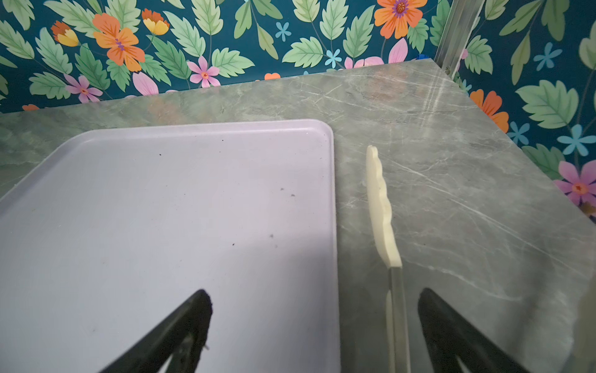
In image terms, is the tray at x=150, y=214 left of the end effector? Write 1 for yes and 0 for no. 1
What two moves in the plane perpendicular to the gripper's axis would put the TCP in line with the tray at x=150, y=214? left 16.9 cm, down 4.2 cm
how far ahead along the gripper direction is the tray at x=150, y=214 12.2 cm
